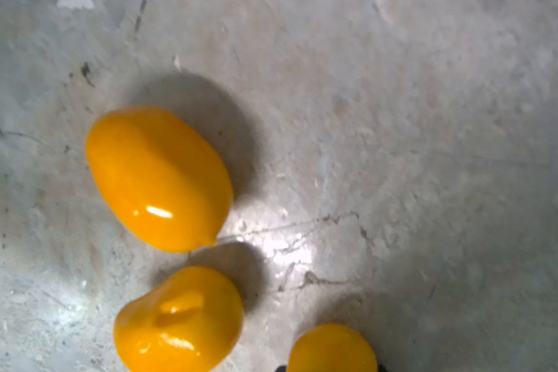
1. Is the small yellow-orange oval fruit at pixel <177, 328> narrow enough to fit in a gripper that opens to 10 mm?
No.
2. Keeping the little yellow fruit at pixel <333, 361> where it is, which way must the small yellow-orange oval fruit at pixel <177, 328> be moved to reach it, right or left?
Right.
